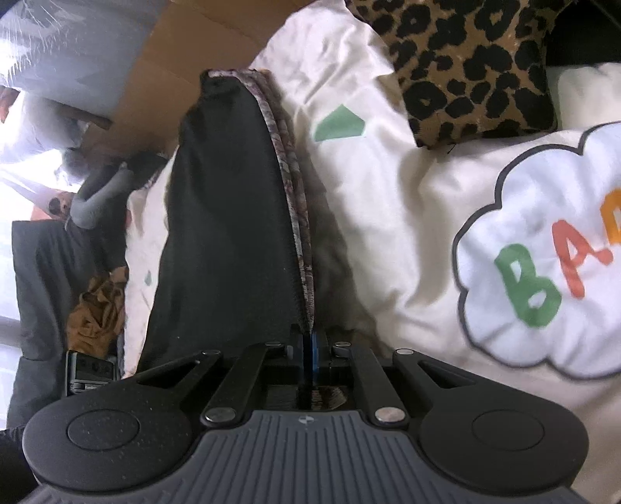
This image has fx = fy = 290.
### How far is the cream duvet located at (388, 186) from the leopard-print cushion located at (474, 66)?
Approx. 0.101 meters.

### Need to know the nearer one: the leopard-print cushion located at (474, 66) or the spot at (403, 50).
The leopard-print cushion located at (474, 66).

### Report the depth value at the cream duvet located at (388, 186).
Approx. 0.176 meters.

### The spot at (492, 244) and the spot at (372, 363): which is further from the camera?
The spot at (492, 244).

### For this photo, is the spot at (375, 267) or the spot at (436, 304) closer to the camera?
The spot at (436, 304).

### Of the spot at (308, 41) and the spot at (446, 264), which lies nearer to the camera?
The spot at (446, 264).

